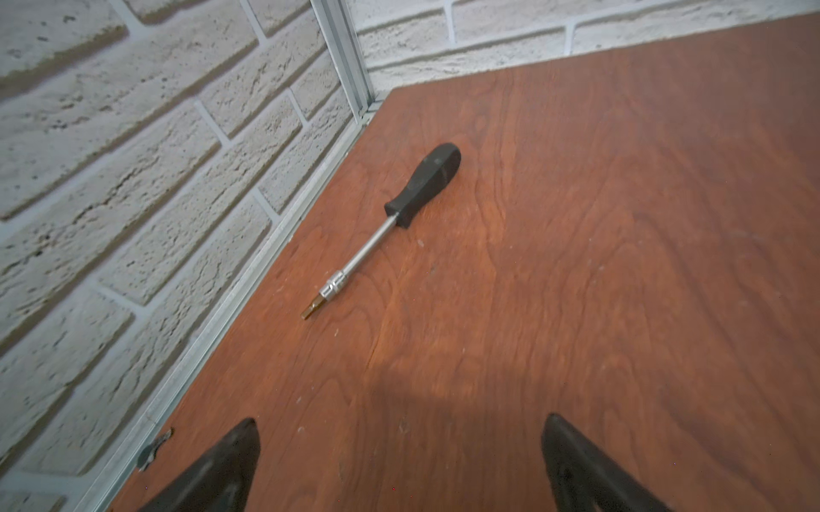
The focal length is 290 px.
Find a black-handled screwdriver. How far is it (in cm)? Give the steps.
Location: (434, 173)
Edge pixels: (306, 319), (456, 147)
Apparent size = √((456 − 306)² + (319 − 147)²) = 228 px
Actual size ≈ 18.3 cm
Depth = focal length × actual size / apparent size = 290 × 18.3 / 228 = 23.3 cm
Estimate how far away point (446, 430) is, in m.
0.142
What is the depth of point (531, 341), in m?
0.157
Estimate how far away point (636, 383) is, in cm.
13.1
